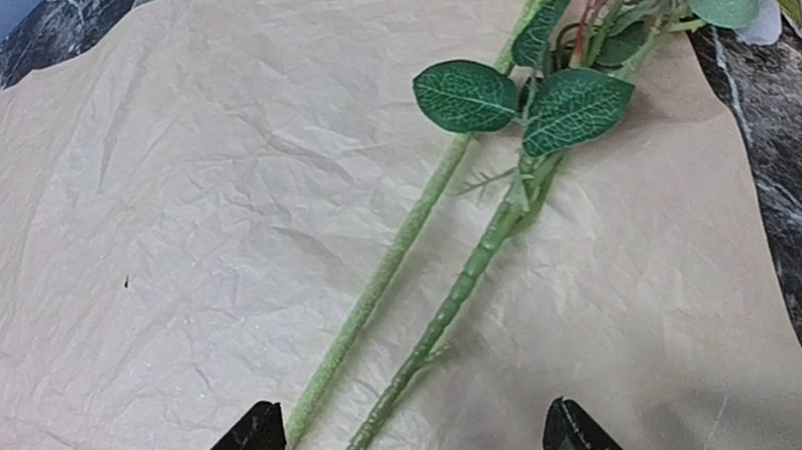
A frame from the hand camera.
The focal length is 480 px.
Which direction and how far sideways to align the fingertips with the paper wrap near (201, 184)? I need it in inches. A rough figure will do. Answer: Left 4 inches.
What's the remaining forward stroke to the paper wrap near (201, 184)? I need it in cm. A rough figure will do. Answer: About 12 centimetres.
